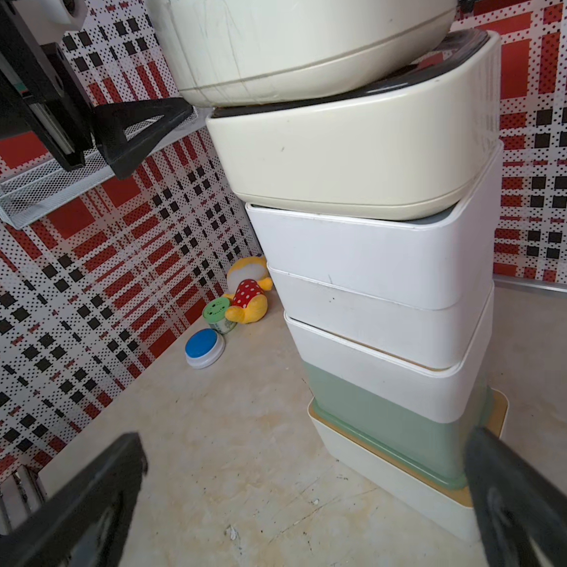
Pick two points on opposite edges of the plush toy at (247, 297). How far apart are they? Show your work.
True span ≈ 15.8 cm
Opposite edges: (247, 323), (249, 257)
Apparent span = √((249 − 247)² + (323 − 257)²) = 66 px
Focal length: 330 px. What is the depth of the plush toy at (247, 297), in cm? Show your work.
Depth = focal length × true span ÷ apparent span = 330 × 15.8 ÷ 66 = 79.0 cm
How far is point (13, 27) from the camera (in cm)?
16.8
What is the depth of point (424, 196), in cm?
17.5
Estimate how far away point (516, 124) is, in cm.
50.8
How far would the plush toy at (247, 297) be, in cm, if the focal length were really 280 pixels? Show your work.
Depth = focal length × true span ÷ apparent span = 280 × 15.8 ÷ 66 = 67.0 cm
